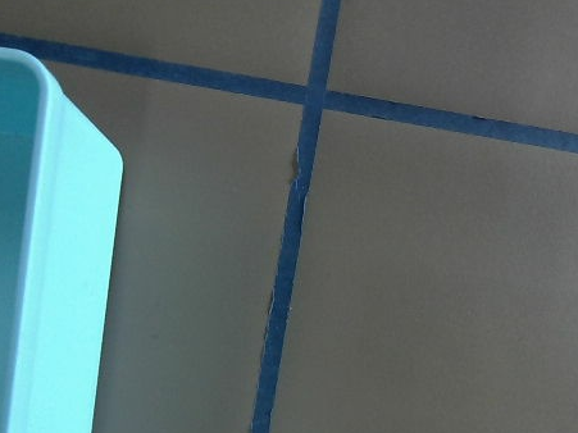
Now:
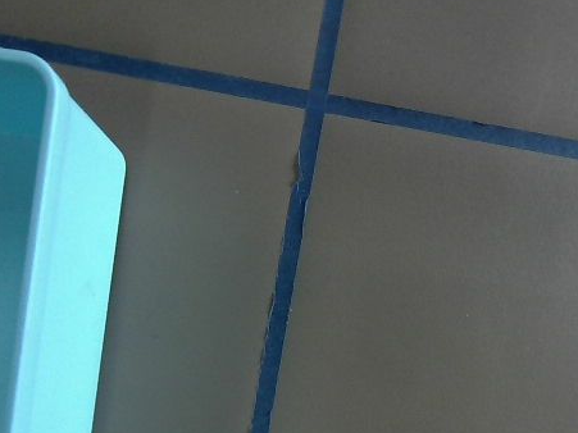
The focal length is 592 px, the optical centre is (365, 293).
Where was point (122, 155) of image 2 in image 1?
[119, 153]
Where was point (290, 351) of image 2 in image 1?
[290, 350]
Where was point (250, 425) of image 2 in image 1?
[251, 425]
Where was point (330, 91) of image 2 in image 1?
[328, 87]
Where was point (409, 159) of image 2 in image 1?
[409, 155]
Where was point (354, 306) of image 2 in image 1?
[354, 304]
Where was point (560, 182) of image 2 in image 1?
[562, 177]
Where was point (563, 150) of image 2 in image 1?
[564, 144]
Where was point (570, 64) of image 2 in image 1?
[571, 57]
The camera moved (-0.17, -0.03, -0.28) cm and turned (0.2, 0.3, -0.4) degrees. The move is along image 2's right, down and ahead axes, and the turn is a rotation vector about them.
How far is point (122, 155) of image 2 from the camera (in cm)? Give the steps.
Match in image 1: (119, 153)
Lens distortion: small
Without the rotation = (119, 153) rotated by (-0.2, -0.3, 0.4) degrees = (117, 153)
Disparity in x = 117 - 122 = -5 px, too small to triangulate
Depth by eye ≈ 30.4 cm
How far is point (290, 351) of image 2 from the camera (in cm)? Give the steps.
Match in image 1: (290, 350)
Lens distortion: small
Without the rotation = (290, 350) rotated by (-0.2, -0.3, 0.4) degrees = (286, 352)
Disparity in x = 286 - 290 = -4 px, too small to triangulate
Depth by eye ≈ 32.0 cm
